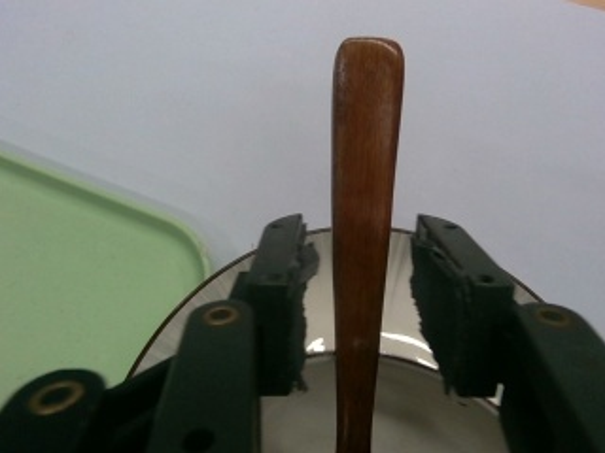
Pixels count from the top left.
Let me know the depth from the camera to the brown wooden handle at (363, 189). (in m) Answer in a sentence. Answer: The brown wooden handle at (363, 189) is at a depth of 0.079 m.
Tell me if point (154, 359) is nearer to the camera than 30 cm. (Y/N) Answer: Y
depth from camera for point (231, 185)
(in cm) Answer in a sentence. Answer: In camera coordinates, point (231, 185) has a depth of 21.1 cm.
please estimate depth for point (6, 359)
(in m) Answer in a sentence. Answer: The range from the camera to point (6, 359) is 0.176 m.
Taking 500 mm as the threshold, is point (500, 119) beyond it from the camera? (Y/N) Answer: N
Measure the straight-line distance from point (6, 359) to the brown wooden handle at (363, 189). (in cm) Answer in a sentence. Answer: In the real scene, point (6, 359) and the brown wooden handle at (363, 189) are separated by 17.7 cm, point to point.
